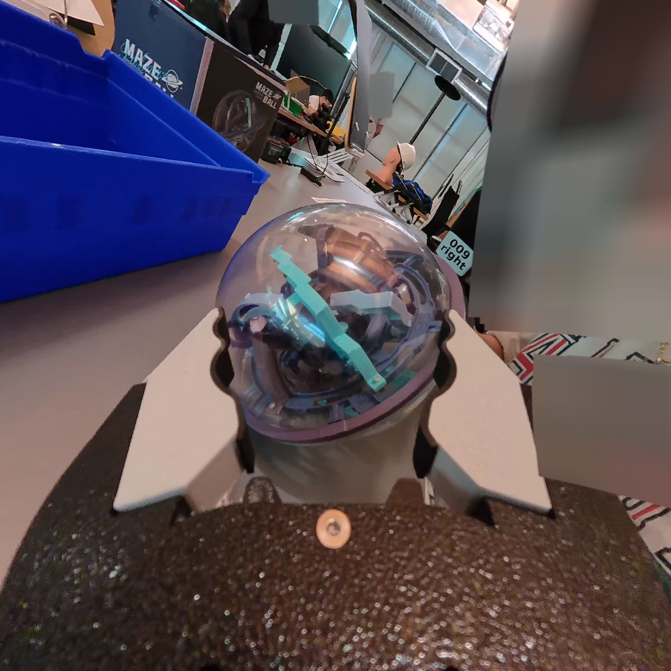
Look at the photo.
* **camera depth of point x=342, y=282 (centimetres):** 14
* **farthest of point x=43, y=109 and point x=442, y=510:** point x=43, y=109
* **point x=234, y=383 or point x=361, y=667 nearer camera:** point x=361, y=667
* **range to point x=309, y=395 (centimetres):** 14
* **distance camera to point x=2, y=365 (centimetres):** 15
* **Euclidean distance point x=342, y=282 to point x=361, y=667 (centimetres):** 13
